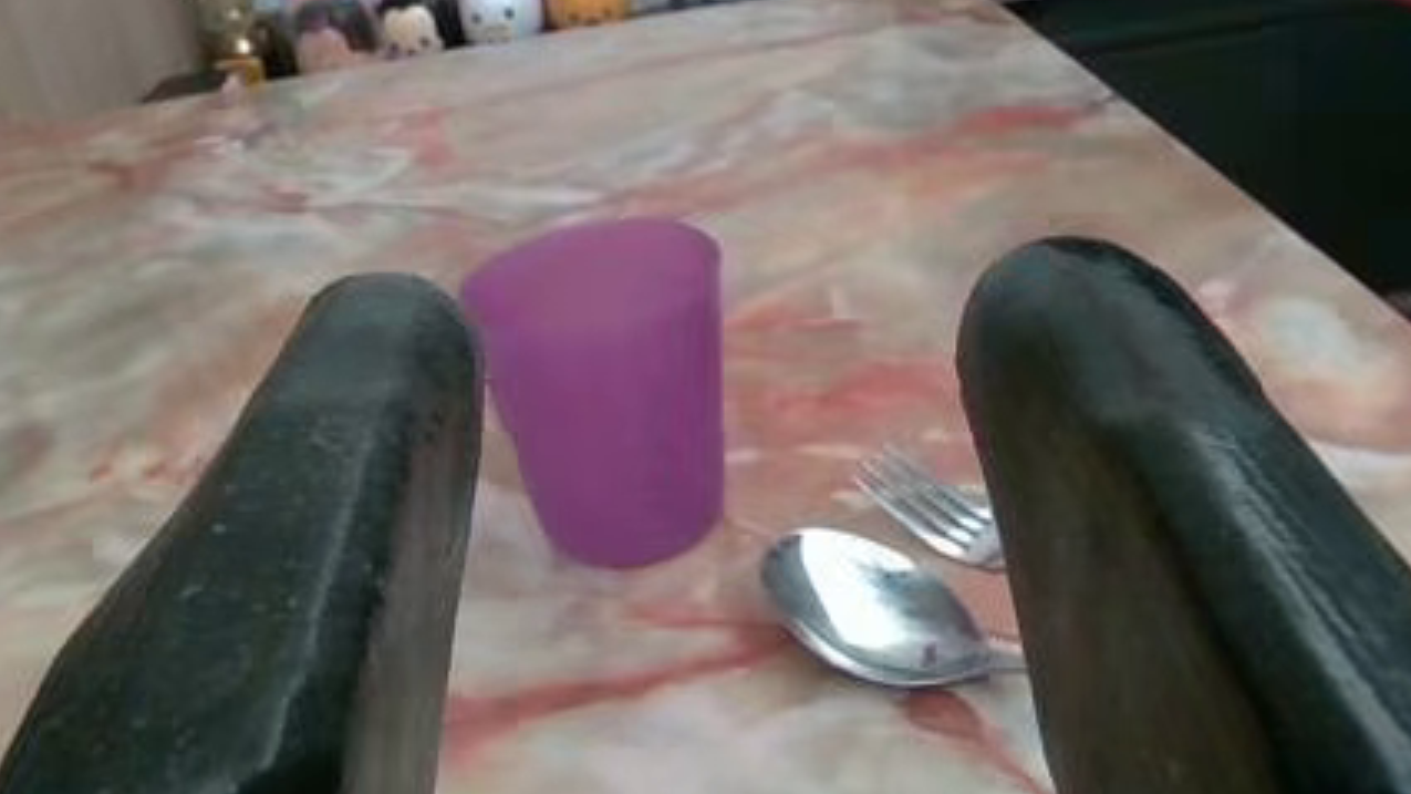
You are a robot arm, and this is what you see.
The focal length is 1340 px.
From the camera's viewpoint, would 'go right of the spoon at (874, 609)' be a good hint for finding the cup at (599, 383)?
A: yes B: no
=> B
To drag a selection box from the center of the spoon at (874, 609) to the center of the cup at (599, 383) in top-origin pixel coordinates, would the y displacement be negative or positive?
A: positive B: negative
=> B
If the cup at (599, 383) were pushed toward the left edge of the photo, would it get horizontally farther from the spoon at (874, 609)?
A: no B: yes
=> B
